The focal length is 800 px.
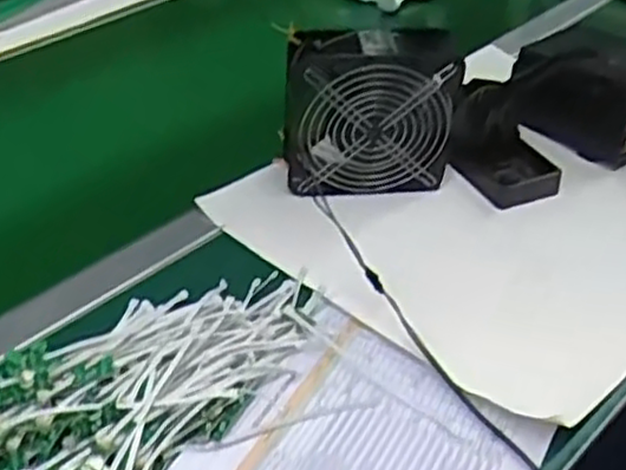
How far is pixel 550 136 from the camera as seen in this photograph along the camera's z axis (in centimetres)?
78.9

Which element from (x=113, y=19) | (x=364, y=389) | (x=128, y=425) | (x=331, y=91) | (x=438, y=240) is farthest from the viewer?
(x=113, y=19)

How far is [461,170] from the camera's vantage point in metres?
0.783

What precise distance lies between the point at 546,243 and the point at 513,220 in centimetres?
3.6

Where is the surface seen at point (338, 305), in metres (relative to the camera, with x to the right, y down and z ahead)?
(0.020, 0.056, 0.640)

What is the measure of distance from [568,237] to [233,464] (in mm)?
376

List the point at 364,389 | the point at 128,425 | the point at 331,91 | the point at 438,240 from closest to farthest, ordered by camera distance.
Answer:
the point at 128,425 < the point at 364,389 < the point at 331,91 < the point at 438,240

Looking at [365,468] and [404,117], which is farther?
[404,117]

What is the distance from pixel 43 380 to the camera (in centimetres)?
55.1

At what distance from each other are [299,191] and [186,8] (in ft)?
1.438

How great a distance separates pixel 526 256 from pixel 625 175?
117 mm

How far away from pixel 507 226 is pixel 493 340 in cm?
10.9

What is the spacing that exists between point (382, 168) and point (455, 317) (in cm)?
15.1

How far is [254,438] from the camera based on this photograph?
549 millimetres

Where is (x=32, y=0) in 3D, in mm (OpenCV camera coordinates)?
(-370, -310, 1038)

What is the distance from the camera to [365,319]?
64.0cm

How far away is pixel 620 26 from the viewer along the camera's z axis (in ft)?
3.073

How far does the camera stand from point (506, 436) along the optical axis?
0.552 meters

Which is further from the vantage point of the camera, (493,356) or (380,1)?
(380,1)

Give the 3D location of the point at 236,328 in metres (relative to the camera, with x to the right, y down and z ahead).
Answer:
(-0.057, 0.070, 0.600)

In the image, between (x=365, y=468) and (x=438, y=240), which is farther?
(x=438, y=240)

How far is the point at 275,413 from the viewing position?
1.826 feet

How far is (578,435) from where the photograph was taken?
549 mm
